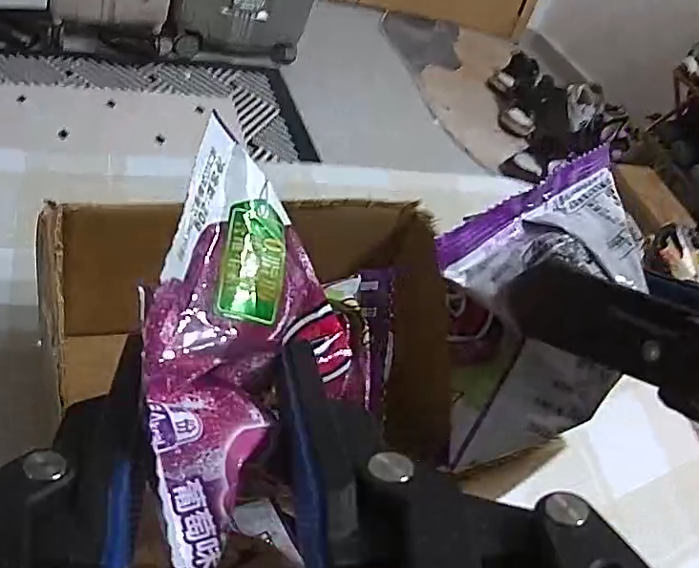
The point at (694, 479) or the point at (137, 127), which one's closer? the point at (694, 479)
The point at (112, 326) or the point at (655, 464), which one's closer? the point at (112, 326)
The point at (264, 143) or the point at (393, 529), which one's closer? the point at (393, 529)
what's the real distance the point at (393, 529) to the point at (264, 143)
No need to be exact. about 149 centimetres
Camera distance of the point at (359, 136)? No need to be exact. about 169 centimetres
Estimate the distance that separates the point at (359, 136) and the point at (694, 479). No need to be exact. about 138 centimetres
